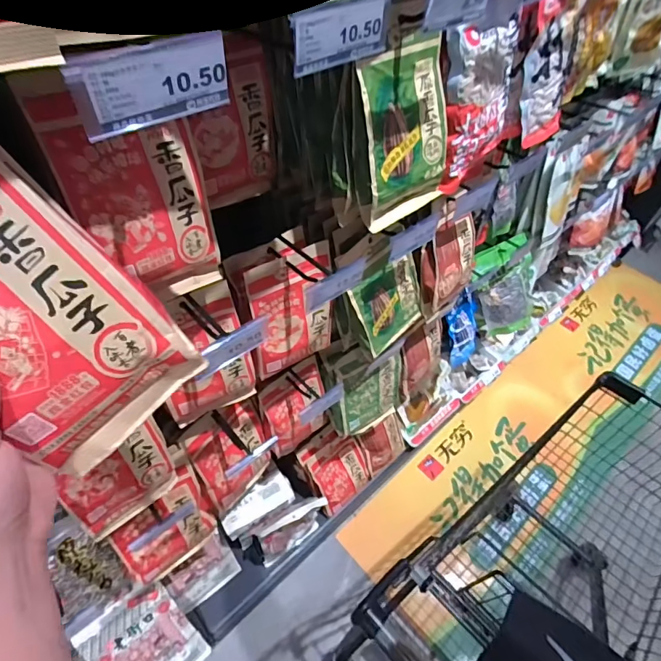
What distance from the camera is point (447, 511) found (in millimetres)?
1454

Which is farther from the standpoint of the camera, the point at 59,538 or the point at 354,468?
the point at 354,468

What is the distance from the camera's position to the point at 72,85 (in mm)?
247

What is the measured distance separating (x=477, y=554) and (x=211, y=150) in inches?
38.50

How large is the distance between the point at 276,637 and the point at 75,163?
1.299m

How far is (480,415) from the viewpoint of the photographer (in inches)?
66.89

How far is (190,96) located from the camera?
0.964ft

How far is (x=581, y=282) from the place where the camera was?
187.9 centimetres

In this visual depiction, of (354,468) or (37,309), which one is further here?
(354,468)

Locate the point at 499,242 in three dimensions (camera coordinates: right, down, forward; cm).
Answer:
(46.0, -24.1, 119.8)

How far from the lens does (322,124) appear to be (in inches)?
21.92

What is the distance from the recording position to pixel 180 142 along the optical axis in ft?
1.412

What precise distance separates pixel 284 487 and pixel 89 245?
95.3 cm

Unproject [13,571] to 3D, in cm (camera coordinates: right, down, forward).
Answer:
(-18.5, 14.0, 25.6)

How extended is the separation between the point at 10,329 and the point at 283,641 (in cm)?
127.5

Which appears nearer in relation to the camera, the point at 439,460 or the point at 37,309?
the point at 37,309

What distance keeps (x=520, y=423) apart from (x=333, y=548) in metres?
0.850

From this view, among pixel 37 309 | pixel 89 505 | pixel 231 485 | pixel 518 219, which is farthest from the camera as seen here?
pixel 518 219

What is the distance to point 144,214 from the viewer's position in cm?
42.4

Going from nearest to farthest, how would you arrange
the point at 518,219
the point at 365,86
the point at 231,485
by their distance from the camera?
the point at 365,86 < the point at 231,485 < the point at 518,219

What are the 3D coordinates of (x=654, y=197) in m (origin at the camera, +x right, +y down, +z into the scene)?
(1.532, -0.626, 2.075)

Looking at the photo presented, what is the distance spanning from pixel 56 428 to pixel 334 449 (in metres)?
0.957

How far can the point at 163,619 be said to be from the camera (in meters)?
0.963
